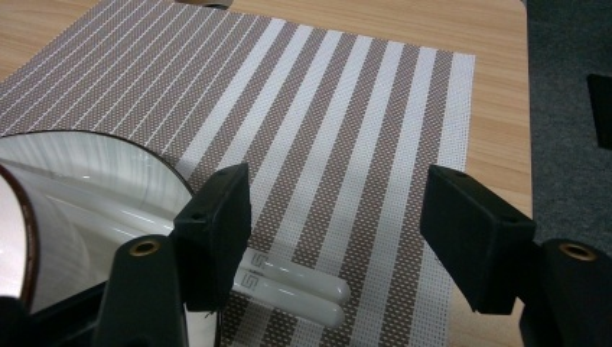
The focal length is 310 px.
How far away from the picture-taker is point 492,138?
0.580 feet

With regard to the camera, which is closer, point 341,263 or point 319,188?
point 341,263

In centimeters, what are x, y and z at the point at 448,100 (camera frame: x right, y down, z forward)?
(8.8, -4.5, 19.3)

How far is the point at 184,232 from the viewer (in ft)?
0.222

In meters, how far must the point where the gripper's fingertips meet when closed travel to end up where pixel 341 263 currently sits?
0.047

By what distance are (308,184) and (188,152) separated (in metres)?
0.071

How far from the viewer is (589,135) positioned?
911mm

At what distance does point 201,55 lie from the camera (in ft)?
0.728

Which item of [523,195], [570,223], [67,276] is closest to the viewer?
[67,276]

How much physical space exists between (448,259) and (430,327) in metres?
0.060

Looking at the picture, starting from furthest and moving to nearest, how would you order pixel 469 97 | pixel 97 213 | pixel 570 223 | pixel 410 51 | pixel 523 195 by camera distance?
pixel 570 223
pixel 410 51
pixel 469 97
pixel 523 195
pixel 97 213

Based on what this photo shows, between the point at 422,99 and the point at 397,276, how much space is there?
11.2 centimetres

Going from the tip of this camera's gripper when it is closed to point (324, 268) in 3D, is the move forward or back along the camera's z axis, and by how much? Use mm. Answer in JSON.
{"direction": "forward", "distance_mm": 30}

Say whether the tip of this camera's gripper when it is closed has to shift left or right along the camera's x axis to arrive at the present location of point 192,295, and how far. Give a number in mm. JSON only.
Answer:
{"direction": "left", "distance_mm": 35}

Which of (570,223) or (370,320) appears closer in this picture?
(370,320)

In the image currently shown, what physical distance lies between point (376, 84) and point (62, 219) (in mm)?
175

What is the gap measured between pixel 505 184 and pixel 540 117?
101.2 cm

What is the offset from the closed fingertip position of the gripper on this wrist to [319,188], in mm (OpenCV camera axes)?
(-1, 2, 51)

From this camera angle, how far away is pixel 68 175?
0.152m

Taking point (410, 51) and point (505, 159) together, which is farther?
point (410, 51)

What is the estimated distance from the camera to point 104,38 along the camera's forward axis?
236mm

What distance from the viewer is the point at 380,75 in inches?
8.10

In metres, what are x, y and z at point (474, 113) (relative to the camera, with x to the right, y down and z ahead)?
(0.101, -0.036, 0.187)

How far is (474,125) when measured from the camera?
0.597 feet

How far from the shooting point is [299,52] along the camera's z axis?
0.722 feet

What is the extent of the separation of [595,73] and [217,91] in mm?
1344

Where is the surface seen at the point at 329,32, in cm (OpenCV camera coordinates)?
(1.8, -10.4, 23.1)
